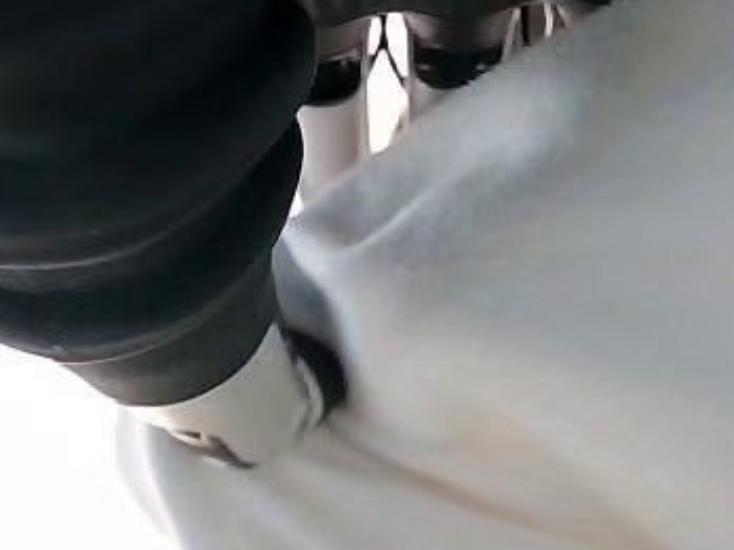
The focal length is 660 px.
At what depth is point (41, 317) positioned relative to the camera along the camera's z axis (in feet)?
0.214

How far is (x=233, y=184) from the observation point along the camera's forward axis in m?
0.066

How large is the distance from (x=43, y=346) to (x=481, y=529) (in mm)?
67

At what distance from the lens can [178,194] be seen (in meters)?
0.060

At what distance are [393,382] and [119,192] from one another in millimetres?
50

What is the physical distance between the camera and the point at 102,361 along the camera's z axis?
0.069 metres

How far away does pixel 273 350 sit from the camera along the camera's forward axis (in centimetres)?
8.5

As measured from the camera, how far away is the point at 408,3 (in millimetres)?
102

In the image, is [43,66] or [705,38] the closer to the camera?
[43,66]

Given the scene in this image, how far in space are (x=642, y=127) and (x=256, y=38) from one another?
2.63 inches

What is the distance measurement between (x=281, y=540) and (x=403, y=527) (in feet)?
0.062

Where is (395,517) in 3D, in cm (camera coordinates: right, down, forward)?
(0.4, 3.7, 9.7)

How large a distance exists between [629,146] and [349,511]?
0.069m

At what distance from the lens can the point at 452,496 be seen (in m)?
0.099

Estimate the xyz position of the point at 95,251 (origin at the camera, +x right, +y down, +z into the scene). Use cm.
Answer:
(-2.4, -0.2, 5.9)

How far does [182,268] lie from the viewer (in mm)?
67

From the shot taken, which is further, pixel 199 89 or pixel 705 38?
pixel 705 38

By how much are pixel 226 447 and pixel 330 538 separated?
2.2 centimetres

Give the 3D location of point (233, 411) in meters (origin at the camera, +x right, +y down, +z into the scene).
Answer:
(-0.018, 0.018, 0.086)

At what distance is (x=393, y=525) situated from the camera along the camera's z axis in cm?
9.7
